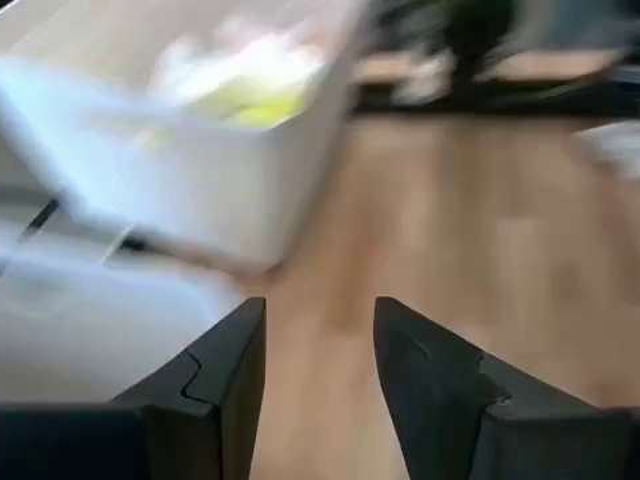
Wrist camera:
- Is the surface at (87, 30) less than 1100 millimeters away from where the picture was taken?
A: Yes
B: No
- A
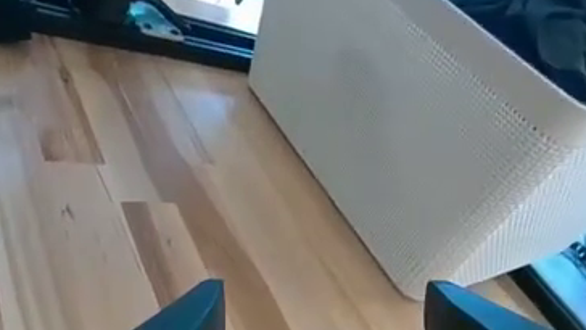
- Is the surface at (2, 203) less than 600 millimeters away from where the picture was taken?
A: No
B: Yes
- B
